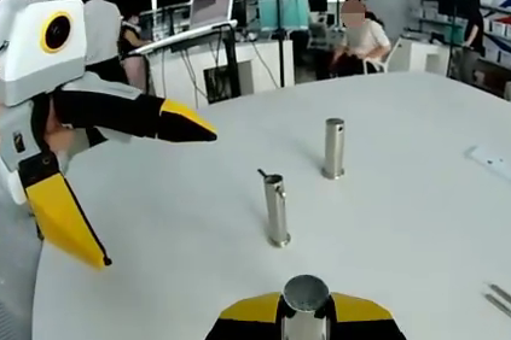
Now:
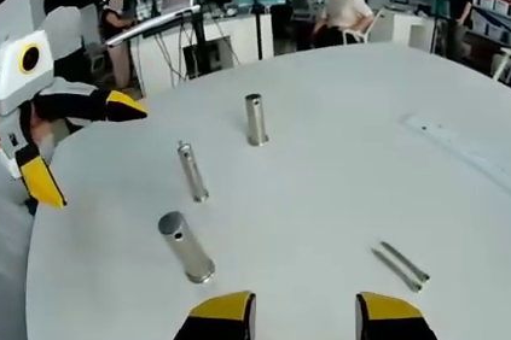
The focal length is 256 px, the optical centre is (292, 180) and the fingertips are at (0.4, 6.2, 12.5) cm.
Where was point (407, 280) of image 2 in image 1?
out of view
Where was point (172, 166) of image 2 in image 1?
[230, 200]
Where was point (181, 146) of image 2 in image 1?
[268, 177]
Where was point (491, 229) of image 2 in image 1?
out of view
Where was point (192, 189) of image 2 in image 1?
[271, 232]
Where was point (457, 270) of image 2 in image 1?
out of view
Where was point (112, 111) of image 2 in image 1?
[166, 126]
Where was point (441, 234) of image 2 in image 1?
out of view
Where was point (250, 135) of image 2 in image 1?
[324, 167]
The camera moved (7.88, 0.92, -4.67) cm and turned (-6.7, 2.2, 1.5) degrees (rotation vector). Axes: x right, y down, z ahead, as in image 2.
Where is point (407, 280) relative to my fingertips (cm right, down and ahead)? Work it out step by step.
In image 1: out of view, so can't triangulate
Depth by eye ≈ 18.0 cm
Right of the camera ≈ 9.3 cm
Down from the camera ≈ 8.0 cm
Offset = (right, down, depth) − fingertips = (9.3, 8.0, 18.0) − (0.4, 6.2, 12.5) = (8.9, 1.8, 5.5) cm
Between the fingers? no
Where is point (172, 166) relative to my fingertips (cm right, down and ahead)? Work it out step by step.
In image 1: (230, 200)
Lens distortion: too large to triangulate
Depth by eye ≈ 30.1 cm
Right of the camera ≈ -15.4 cm
Down from the camera ≈ -1.8 cm
Offset = (right, down, depth) − fingertips = (-15.4, -1.8, 30.1) − (0.4, 6.2, 12.5) = (-15.8, -8.0, 17.6) cm
Between the fingers? no
